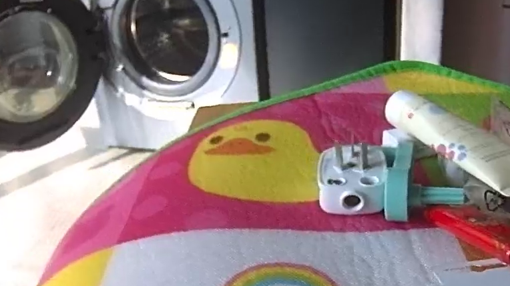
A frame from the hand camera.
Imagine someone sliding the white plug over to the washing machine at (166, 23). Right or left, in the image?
Left.

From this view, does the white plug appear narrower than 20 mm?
No.

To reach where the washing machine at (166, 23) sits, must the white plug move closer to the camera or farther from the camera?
Farther.

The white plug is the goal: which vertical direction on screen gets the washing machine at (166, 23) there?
Down.

